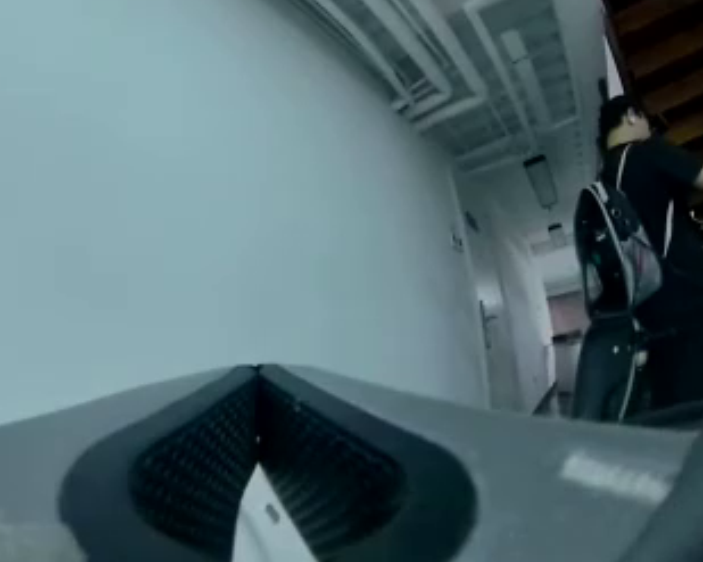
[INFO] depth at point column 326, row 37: 58.7 inches
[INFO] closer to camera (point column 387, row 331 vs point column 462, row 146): point column 387, row 331
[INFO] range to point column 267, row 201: 35.1 inches
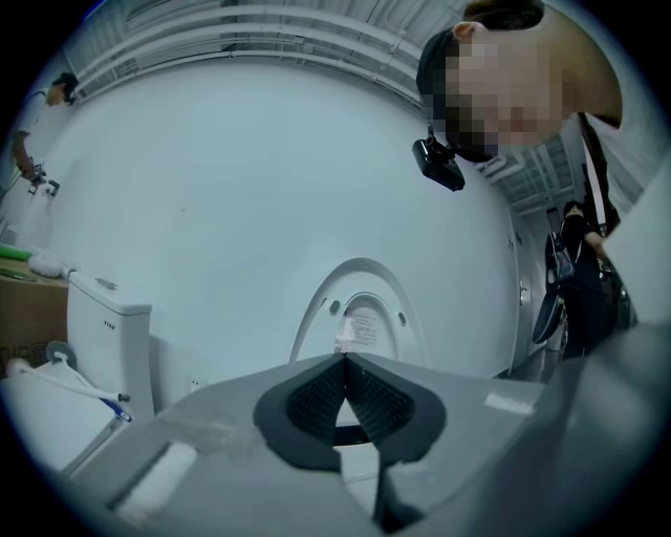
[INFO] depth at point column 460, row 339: 28.9 inches
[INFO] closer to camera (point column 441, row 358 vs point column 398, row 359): point column 398, row 359
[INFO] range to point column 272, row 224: 20.0 inches
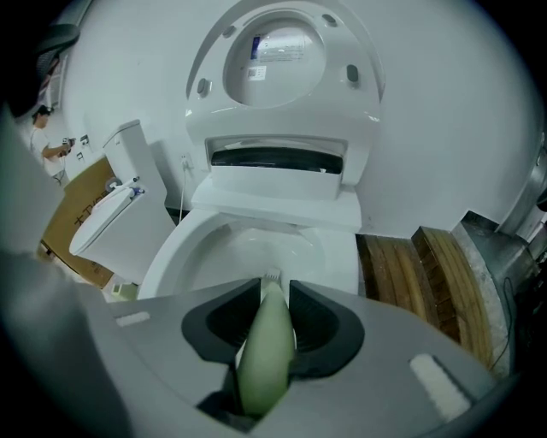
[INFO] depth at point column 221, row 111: 7.8 inches
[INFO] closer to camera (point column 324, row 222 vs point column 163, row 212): point column 324, row 222
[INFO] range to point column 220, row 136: 9.2 inches
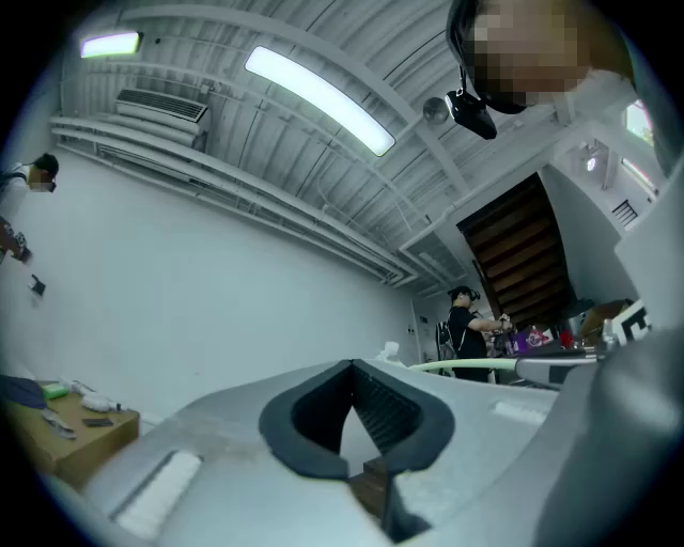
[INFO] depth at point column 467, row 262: 89.5 inches
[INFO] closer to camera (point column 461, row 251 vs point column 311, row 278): point column 311, row 278
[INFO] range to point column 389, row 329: 86.1 inches
